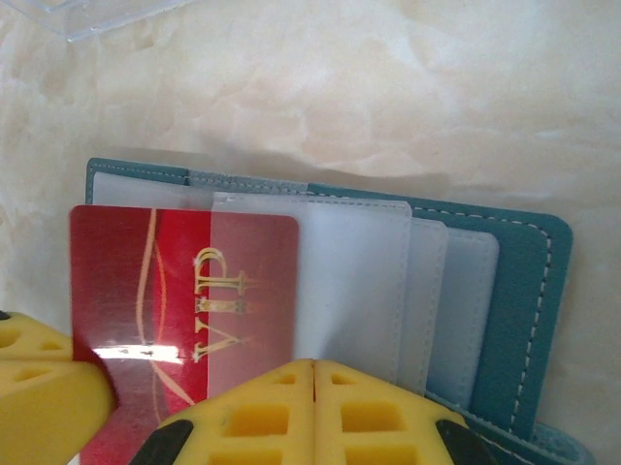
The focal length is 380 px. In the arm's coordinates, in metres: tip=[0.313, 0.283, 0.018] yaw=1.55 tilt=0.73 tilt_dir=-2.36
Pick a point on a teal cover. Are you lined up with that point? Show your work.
Teal cover: at (529, 291)
Where the gripper would land, going straight down: (330, 371)
Offset right in the image ≈ 0.047 m
Offset up in the image ≈ 0.023 m
Image right, in the arm's axes = (cos(yaw), sin(yaw)) = (cos(1.55), sin(1.55)) = (0.021, 1.000)
Image up, in the arm's axes = (-sin(yaw), cos(yaw)) = (-1.000, 0.021)
Move = offset right × image right + offset up × image up = 0.047 × (0.021, 1.000) + 0.023 × (-1.000, 0.021) = (-0.022, 0.047) m
Goal = tip + move = (0.313, 0.283) + (-0.022, 0.047) = (0.291, 0.330) m
Length of the move = √((-0.022)² + 0.047²) = 0.052 m
Lined up (within 0.02 m)? 0.052 ≥ 0.02, so no
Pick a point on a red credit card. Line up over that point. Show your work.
Red credit card: at (146, 291)
Where the gripper would land, going straight down: (330, 371)
Offset right in the image ≈ -0.033 m
Offset up in the image ≈ 0.022 m
Image right, in the arm's axes = (cos(yaw), sin(yaw)) = (cos(1.55), sin(1.55)) = (0.021, 1.000)
Image up, in the arm's axes = (-sin(yaw), cos(yaw)) = (-1.000, 0.021)
Move = offset right × image right + offset up × image up = -0.033 × (0.021, 1.000) + 0.022 × (-1.000, 0.021) = (-0.023, -0.033) m
Goal = tip + move = (0.313, 0.283) + (-0.023, -0.033) = (0.290, 0.250) m
Length of the move = √((-0.023)² + (-0.033)²) = 0.040 m
Already lined up (within 0.02 m)? 0.040 ≥ 0.02, so no
